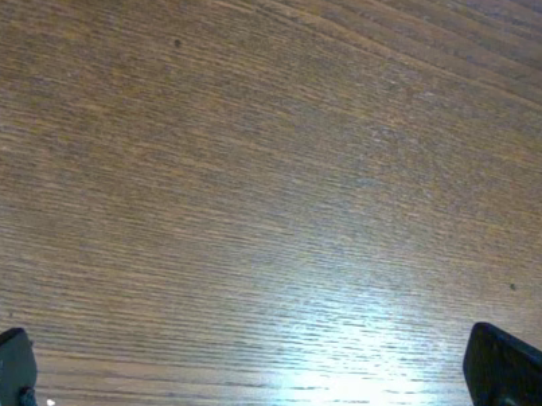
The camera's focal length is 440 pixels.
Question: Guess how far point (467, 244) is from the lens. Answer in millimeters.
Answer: Roughly 199 mm.

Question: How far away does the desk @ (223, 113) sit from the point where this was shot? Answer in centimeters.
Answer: Roughly 15.9 cm.

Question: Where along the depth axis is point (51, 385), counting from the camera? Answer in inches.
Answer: Roughly 6.8 in.

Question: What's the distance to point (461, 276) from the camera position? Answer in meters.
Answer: Roughly 0.203 m.

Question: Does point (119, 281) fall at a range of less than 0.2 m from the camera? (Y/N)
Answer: Y.

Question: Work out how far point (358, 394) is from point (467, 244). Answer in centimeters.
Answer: Roughly 8.7 cm.

